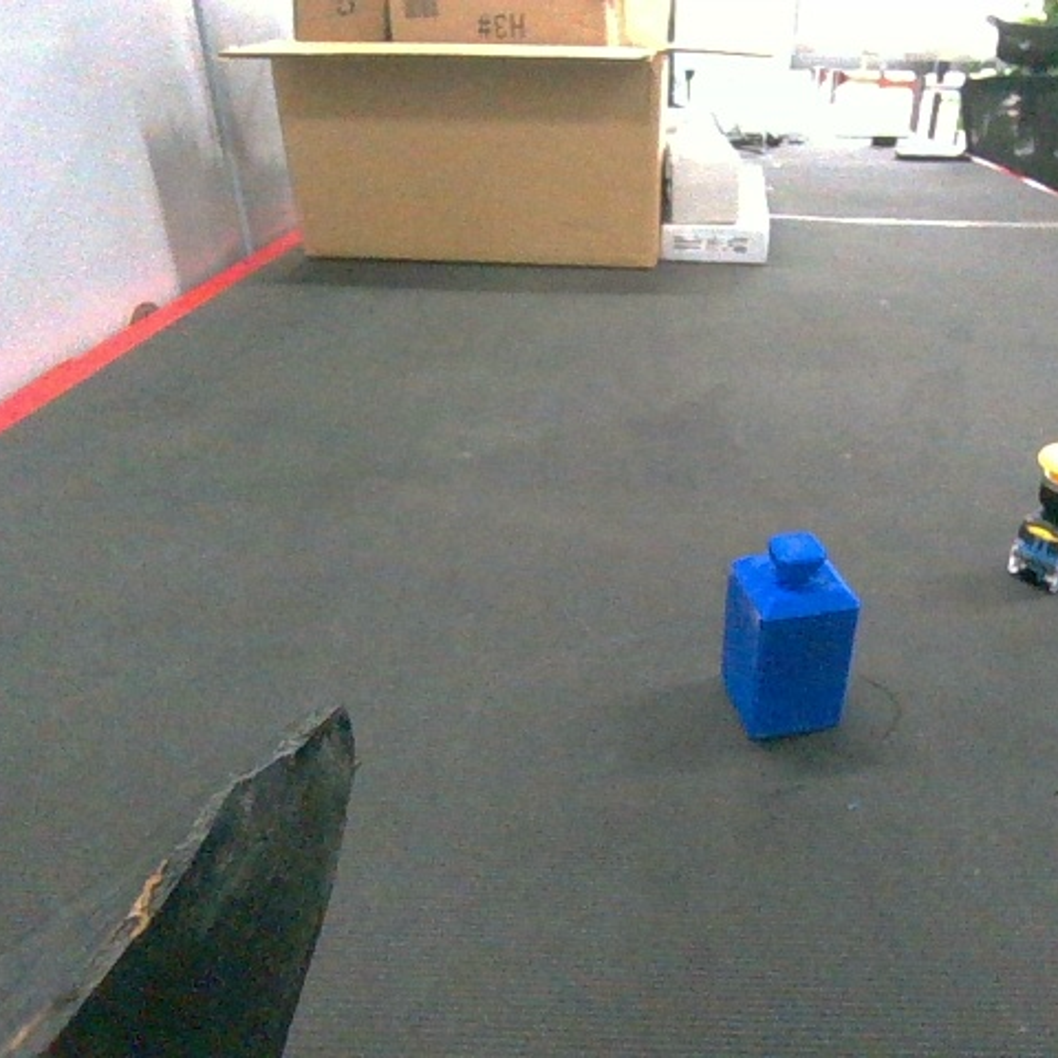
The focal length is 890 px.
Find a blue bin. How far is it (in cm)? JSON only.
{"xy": [790, 607], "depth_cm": 37.3}
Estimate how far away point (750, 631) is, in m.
0.384
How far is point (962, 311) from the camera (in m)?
1.000
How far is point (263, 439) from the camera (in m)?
0.689
